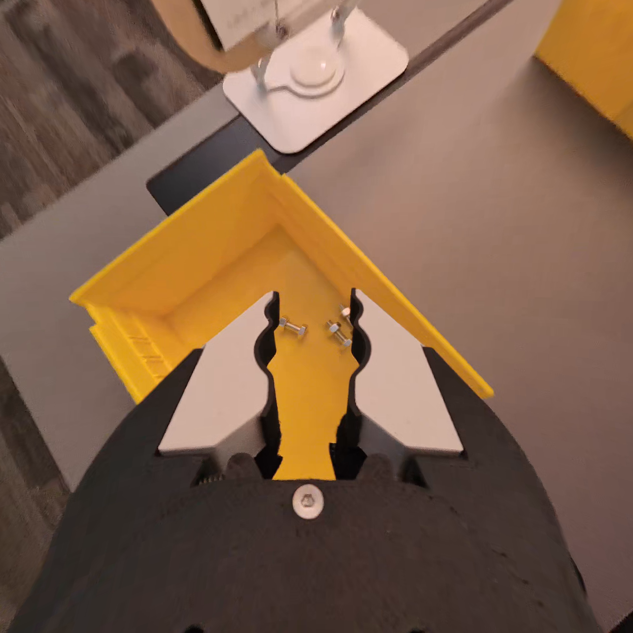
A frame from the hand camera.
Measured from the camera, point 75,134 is 1290mm away.
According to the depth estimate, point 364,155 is 346mm from the camera.
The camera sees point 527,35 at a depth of 357mm.
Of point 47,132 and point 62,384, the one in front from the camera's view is point 62,384.
